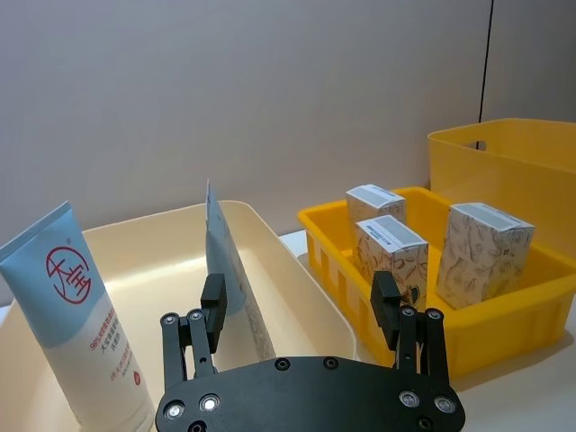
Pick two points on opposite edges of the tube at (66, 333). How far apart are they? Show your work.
Actual size ~ 5.2 cm
Edges: (40, 345), (115, 313)
Size in pixels = sqrt((115 - 40)**2 + (345 - 313)**2) = 82 px
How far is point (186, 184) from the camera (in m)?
0.473
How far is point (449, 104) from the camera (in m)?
0.575
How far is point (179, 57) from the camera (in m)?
0.414
